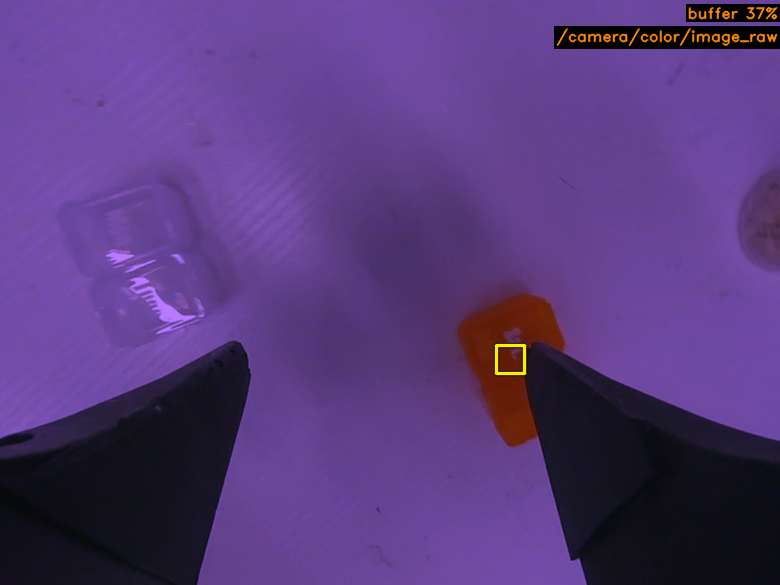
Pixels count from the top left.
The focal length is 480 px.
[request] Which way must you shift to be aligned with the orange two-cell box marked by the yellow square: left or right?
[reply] right
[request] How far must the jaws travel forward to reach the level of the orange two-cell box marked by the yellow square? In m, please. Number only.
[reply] 0.024
